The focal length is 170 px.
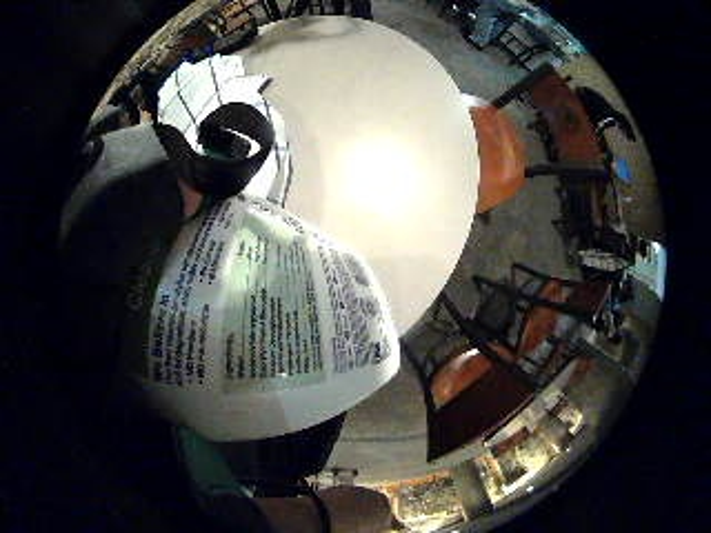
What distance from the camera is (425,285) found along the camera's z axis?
0.651 ft

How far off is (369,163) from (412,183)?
53 millimetres

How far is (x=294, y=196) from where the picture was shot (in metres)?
0.18

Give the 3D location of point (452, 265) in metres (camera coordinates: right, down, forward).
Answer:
(0.115, 0.011, 0.195)

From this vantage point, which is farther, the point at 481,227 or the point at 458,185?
the point at 481,227

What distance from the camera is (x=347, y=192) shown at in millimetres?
183

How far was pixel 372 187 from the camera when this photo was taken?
7.09 inches

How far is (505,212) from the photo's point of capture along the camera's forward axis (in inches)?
33.51

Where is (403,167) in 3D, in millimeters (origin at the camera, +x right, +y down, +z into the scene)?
(48, -101, 172)

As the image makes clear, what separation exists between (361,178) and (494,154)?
1.865ft

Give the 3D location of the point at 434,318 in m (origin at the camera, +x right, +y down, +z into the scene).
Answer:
(0.471, 0.398, 0.984)

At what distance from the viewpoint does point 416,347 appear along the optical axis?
1031mm

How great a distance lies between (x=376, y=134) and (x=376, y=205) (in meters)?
0.09

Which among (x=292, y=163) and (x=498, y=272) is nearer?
(x=292, y=163)

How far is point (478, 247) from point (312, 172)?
109.1cm

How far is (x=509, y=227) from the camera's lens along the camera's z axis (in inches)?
34.01

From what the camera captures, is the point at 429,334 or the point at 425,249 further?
the point at 429,334

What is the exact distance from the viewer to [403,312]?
0.20 meters

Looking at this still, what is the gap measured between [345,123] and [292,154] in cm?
7.5

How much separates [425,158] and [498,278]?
1.19m

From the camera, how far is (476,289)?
0.97m
